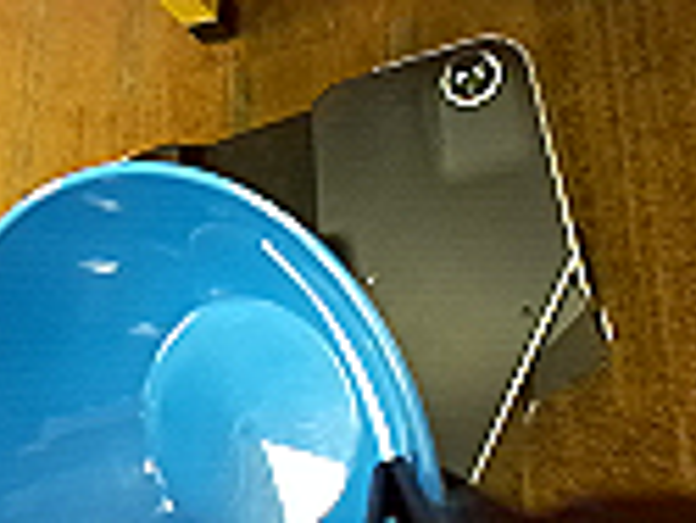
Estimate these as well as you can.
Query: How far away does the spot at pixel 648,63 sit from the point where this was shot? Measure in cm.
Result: ~68.3cm
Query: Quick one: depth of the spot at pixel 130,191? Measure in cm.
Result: ~15.0cm
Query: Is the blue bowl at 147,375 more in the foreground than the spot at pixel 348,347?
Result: no
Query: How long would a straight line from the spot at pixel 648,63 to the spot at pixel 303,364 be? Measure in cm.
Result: ~72.3cm
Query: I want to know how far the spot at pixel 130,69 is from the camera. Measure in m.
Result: ~1.061m
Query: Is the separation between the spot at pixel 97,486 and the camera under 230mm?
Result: yes
